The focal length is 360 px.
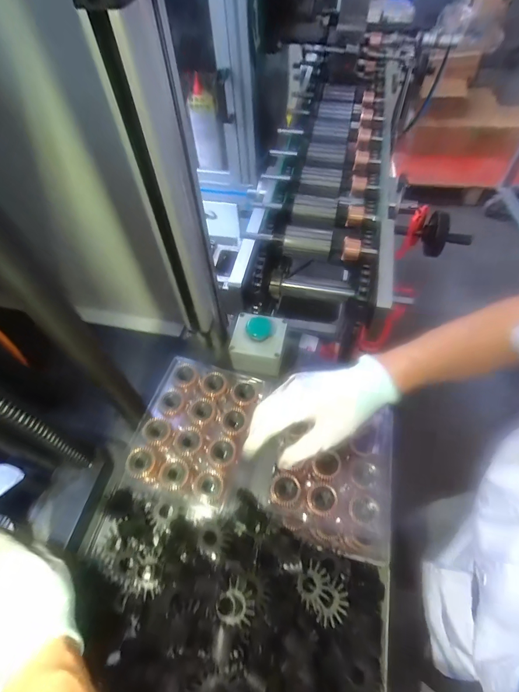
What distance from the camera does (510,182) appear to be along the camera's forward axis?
200.8 cm

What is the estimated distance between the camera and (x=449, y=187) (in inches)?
79.61

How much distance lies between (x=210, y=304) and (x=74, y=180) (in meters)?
0.222

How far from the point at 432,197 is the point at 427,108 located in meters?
0.537

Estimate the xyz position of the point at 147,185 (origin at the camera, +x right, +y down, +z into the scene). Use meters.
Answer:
(-0.105, -0.150, 0.333)

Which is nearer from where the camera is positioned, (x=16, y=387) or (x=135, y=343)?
(x=16, y=387)

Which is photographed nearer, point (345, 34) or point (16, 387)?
point (16, 387)

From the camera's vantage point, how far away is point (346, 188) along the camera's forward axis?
725 mm

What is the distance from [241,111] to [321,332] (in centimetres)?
79.4

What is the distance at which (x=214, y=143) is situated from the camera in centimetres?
89.5

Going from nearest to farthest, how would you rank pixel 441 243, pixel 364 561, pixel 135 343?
pixel 364 561, pixel 135 343, pixel 441 243

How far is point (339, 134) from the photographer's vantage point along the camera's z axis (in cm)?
79.1

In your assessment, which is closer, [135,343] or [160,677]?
[160,677]

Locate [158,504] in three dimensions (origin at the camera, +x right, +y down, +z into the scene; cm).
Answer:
(-12.9, 20.2, 45.3)

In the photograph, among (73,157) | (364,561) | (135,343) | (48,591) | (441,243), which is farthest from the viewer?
(441,243)

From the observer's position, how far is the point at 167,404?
49.8 cm

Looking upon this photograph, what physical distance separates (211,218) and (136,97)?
815 millimetres

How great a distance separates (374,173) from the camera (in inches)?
29.30

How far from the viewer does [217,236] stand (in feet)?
3.660

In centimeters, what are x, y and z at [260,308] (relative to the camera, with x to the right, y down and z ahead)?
(0.3, -6.8, 65.1)

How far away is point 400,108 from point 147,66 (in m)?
1.485

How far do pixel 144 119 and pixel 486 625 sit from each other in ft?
1.617

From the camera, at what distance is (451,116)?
1908mm
